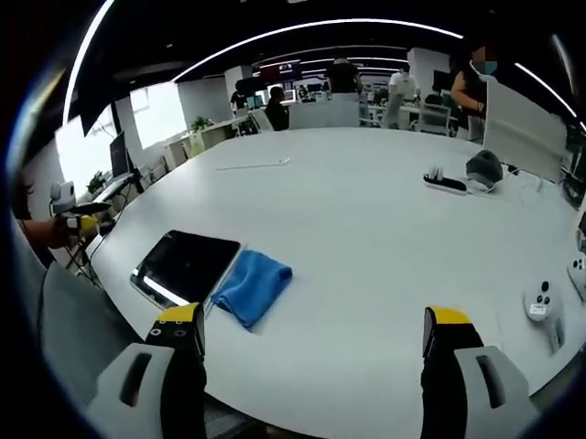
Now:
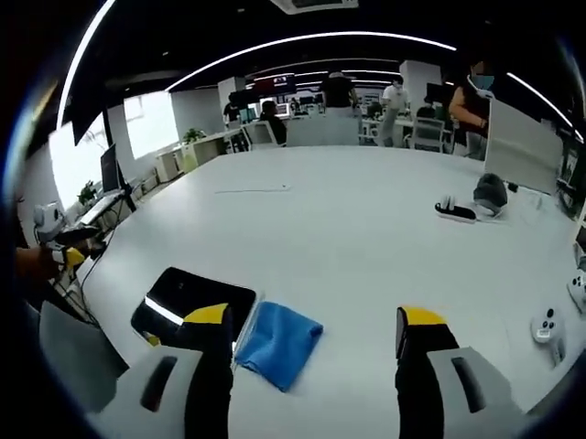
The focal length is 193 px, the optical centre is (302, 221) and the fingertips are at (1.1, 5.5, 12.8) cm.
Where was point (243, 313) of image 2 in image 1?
[226, 260]
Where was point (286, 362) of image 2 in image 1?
[253, 300]
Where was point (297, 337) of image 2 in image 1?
[265, 278]
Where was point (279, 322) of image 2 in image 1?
[253, 264]
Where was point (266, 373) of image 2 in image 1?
[234, 308]
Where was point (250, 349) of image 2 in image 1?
[225, 288]
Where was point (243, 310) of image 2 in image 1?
[226, 258]
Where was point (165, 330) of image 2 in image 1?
[158, 280]
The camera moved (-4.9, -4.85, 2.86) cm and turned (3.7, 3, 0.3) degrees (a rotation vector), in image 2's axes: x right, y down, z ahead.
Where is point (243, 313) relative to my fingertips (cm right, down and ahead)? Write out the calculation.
Same point in image 1: (226, 260)
Lens distortion: too large to triangulate
Depth by eye ~ 23.6 cm
Right of the camera ~ -8.2 cm
Down from the camera ~ 12.7 cm
From the fingertips = (right, down, depth) - fingertips = (-8.2, 12.7, 23.6) - (1.1, 5.5, 12.8) = (-9.3, 7.2, 10.8) cm
Between the fingers? no
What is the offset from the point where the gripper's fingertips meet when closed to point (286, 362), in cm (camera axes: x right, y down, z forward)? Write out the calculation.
Same point in image 1: (253, 300)
Lens distortion: noticeable, but triangulation still works here
Corrected for the turn = (253, 300) rotated by (-3.7, -3, -0.3) degrees = (241, 317)
Disparity in x = 241 - 286 = -45 px
Pixels from centre = 241 - 302 = -61 px
Depth = (focal length * move right - pixels from centre * move ahead) / disparity = (193 * (-4.9) - (-61) * 2.86) / (-45) = (-945.7 - (-174.46)) / (-45) = -771.24 / (-45) = 17.1 cm
Right of the camera ~ -1.8 cm
Down from the camera ~ 15.6 cm
From the fingertips = (right, down, depth) - fingertips = (-1.8, 15.6, 17.1) - (1.1, 5.5, 12.8) = (-2.9, 10.1, 4.3) cm
Between the fingers? no
